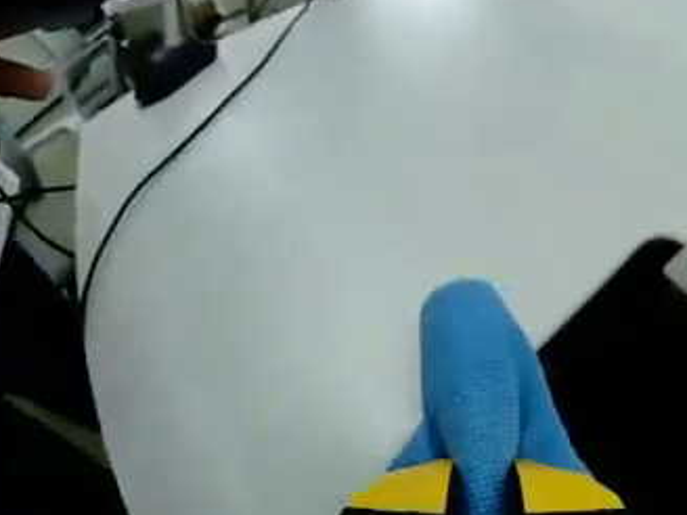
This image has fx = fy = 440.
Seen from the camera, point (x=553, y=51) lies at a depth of 28.2 centimetres.
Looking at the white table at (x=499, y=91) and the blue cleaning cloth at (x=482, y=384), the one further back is the white table.
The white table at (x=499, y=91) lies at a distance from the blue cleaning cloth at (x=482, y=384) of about 21.2 centimetres.
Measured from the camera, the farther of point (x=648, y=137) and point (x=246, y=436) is point (x=648, y=137).
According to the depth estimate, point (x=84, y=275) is 25.5 centimetres from the camera.
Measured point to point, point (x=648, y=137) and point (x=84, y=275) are 35.5 centimetres apart.
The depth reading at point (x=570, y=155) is 20.4 centimetres.
